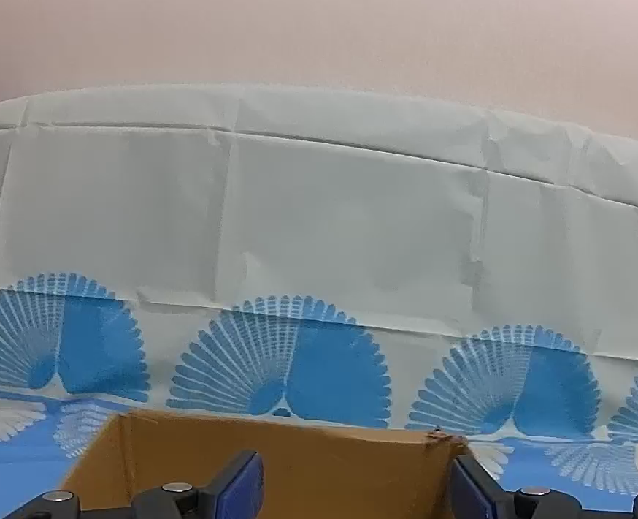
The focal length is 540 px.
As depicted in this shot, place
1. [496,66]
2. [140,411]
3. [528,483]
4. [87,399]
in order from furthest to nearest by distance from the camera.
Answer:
[496,66] → [87,399] → [528,483] → [140,411]

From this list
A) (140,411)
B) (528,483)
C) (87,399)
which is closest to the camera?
(140,411)

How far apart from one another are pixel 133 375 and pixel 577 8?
0.925 m

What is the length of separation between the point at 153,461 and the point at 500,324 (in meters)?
0.468

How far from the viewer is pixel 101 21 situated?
2.647ft

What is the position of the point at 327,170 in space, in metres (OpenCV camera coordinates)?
(0.010, -0.113, 0.686)

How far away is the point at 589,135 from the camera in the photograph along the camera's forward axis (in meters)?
0.719

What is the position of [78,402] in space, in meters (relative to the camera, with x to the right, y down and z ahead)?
(-0.320, 0.178, 0.653)

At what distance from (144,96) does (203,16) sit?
0.216 metres

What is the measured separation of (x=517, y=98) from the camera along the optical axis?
0.835 metres

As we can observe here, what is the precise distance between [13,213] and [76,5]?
1.312ft

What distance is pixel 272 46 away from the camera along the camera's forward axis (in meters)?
0.820

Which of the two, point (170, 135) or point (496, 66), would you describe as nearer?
point (170, 135)

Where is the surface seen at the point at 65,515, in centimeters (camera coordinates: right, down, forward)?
(-4.4, 4.2, 7.9)

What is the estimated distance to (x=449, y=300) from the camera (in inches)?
27.01

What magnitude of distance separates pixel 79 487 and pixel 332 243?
1.452 ft

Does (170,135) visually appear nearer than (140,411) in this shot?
No

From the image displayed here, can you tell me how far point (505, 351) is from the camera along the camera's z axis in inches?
26.79

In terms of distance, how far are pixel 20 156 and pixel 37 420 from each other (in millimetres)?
356

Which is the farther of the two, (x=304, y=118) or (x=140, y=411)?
(x=304, y=118)

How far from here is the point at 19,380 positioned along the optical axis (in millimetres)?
648

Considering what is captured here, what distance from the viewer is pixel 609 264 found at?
0.696 meters

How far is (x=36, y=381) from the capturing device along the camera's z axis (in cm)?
65.1
